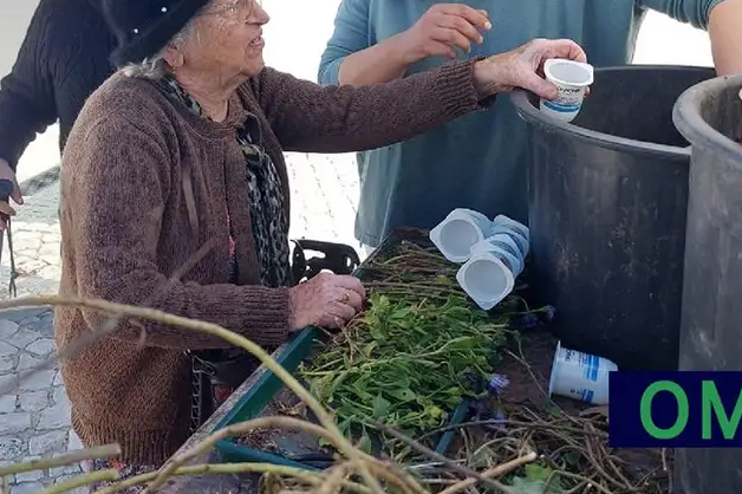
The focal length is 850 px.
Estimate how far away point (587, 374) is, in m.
1.125
